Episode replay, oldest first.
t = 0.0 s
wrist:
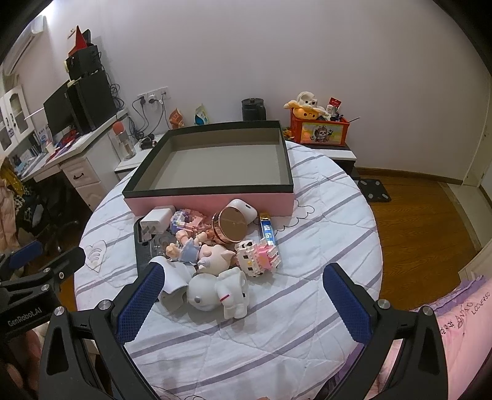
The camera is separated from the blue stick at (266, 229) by 25.1cm.
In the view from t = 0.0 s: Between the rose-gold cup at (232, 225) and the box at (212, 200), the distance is 6.1cm.
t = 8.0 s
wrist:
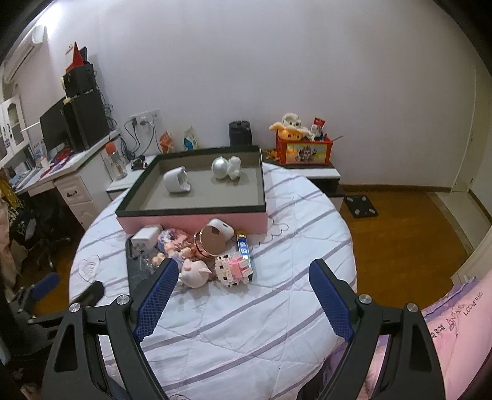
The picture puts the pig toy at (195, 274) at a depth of 22.8cm.
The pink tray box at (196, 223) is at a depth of 30.4cm.
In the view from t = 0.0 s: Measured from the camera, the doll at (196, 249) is 21.9cm away.
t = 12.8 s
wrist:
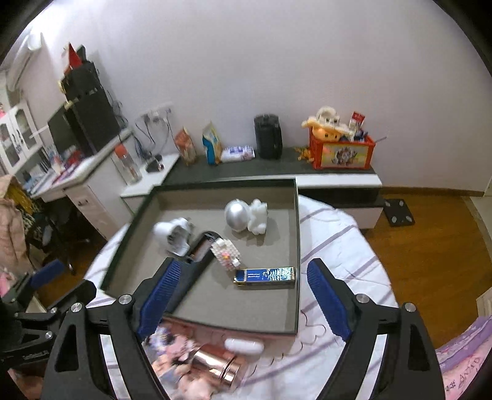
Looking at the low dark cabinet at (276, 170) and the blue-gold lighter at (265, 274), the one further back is the low dark cabinet.
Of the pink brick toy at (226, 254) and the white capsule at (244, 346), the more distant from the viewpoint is the pink brick toy.
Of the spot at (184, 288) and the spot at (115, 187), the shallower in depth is the spot at (184, 288).
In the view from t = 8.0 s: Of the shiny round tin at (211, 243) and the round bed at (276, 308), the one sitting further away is the shiny round tin.
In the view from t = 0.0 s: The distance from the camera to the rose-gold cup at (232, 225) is 23.0cm.
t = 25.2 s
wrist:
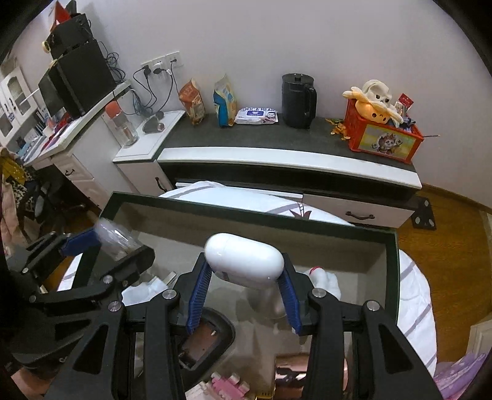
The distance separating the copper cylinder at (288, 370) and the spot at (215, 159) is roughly 70.3cm.
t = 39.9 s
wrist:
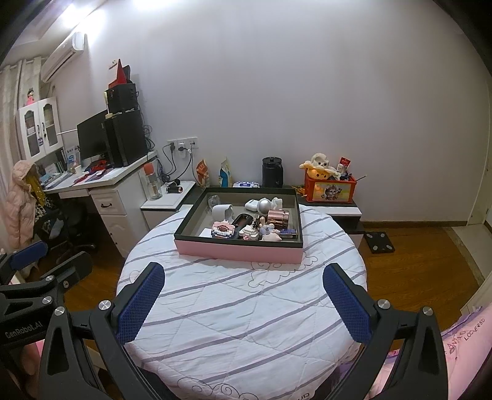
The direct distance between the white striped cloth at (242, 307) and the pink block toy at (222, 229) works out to 19.1cm.
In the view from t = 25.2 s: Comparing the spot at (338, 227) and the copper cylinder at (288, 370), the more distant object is the spot at (338, 227).
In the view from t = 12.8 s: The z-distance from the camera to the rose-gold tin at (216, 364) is 14.9cm.
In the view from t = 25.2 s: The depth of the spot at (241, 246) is 9.2cm.
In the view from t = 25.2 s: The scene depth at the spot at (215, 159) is 70.9cm.
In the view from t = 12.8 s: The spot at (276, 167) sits 94.9cm from the camera.
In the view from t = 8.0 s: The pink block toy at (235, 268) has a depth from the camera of 22.8cm.
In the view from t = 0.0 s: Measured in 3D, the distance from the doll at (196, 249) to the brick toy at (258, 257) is 7.3cm.
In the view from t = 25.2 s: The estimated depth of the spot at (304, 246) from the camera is 15.8cm.
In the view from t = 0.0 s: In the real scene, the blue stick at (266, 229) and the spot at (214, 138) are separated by 29.0cm, point to point.
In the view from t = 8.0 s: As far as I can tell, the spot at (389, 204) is 135.4cm from the camera.
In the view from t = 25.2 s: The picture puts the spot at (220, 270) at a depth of 9.4cm.
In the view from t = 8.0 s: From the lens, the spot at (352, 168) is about 135.0cm away.
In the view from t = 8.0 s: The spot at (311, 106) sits 105.4cm from the camera.
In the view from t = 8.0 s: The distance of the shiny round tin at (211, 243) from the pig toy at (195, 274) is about 4.8cm.
